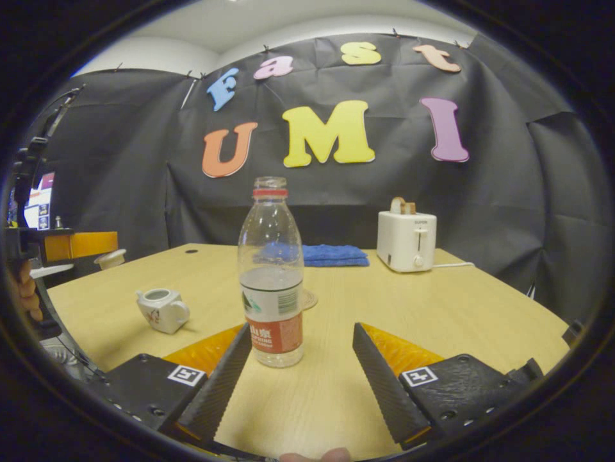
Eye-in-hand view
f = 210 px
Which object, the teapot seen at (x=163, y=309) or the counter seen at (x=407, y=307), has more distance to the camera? counter
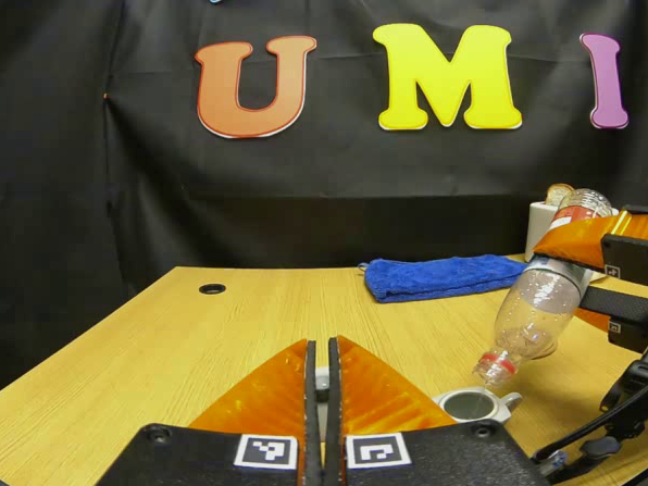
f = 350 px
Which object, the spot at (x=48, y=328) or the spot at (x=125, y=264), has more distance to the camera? spot at (x=125, y=264)
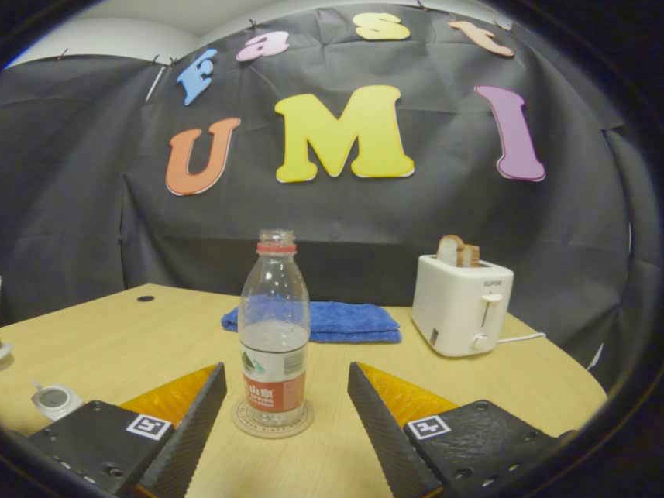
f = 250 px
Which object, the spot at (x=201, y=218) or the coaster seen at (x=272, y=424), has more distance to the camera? spot at (x=201, y=218)
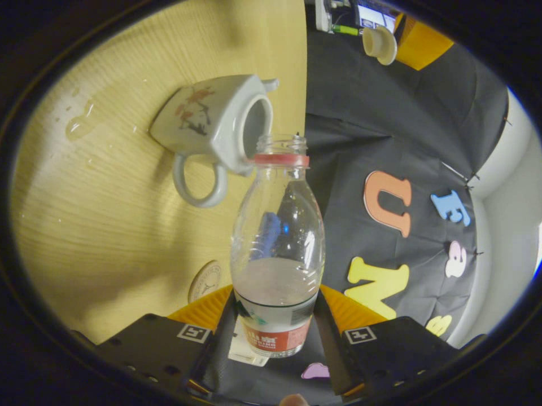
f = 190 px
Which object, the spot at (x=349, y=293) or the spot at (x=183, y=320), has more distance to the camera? spot at (x=349, y=293)
